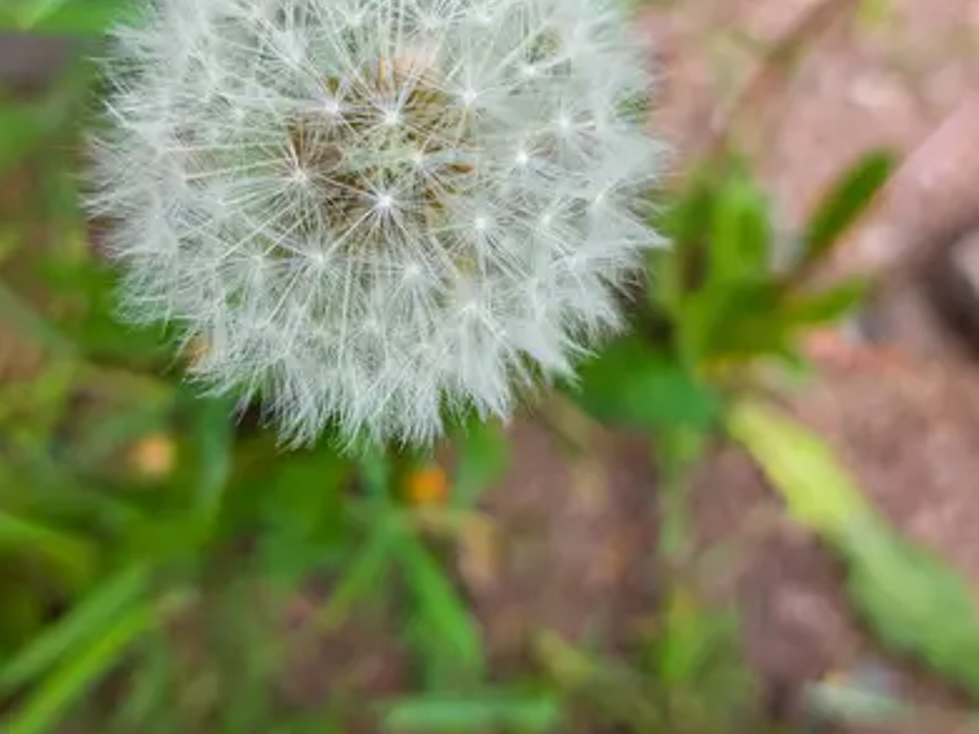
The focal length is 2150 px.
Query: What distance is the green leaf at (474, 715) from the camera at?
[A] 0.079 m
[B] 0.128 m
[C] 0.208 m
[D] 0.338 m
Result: [D]
